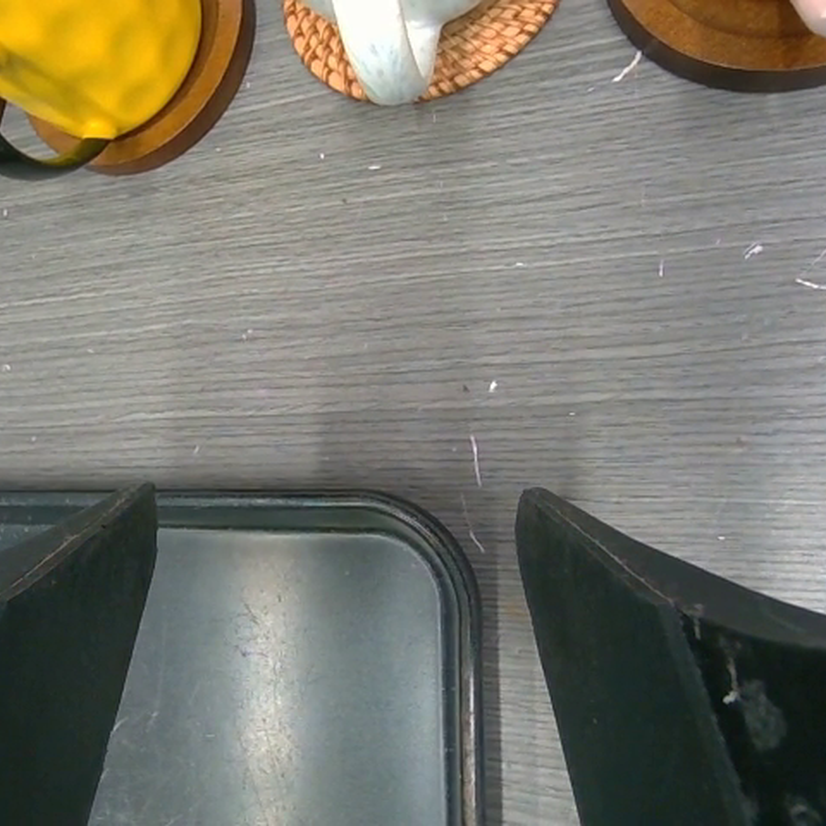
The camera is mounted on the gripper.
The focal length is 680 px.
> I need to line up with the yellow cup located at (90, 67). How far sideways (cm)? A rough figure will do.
8 cm to the left
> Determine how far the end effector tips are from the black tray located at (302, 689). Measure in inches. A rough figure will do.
5 in
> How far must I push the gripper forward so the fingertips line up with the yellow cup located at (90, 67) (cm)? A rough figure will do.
15 cm
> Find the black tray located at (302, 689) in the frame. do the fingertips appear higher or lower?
Higher
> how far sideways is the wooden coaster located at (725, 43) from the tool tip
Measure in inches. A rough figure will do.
5 in to the right
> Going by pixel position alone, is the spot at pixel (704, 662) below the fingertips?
Yes
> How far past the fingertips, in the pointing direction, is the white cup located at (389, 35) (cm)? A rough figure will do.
9 cm
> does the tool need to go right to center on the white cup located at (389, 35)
Yes
